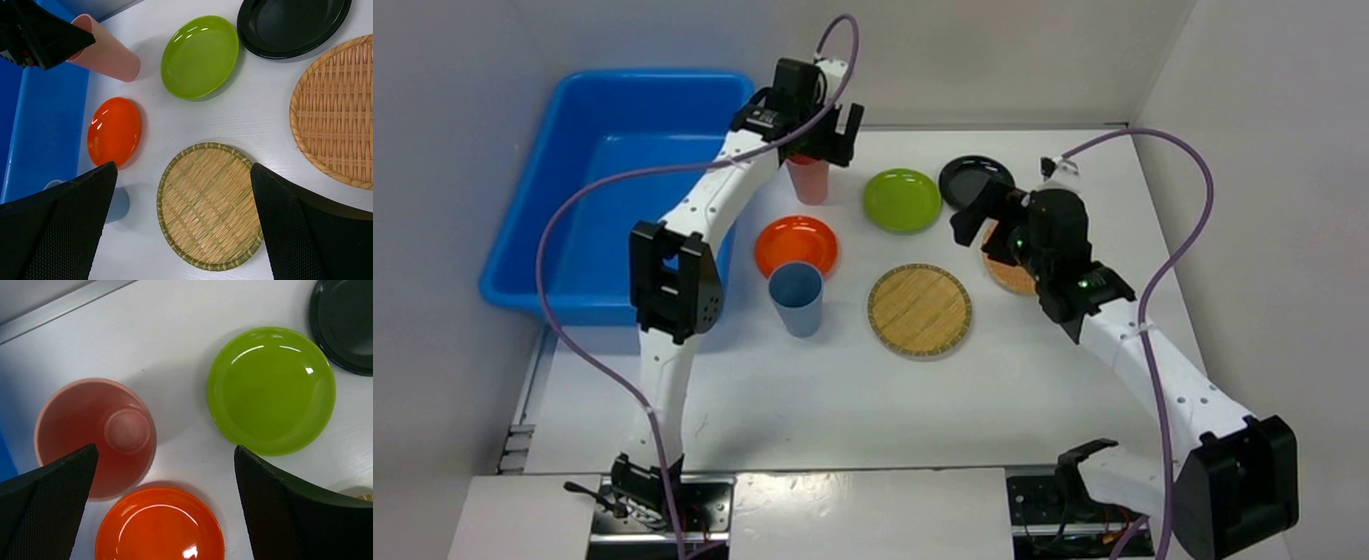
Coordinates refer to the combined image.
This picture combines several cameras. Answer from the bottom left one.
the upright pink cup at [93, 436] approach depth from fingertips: 72 mm
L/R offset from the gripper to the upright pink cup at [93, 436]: 82 mm to the left
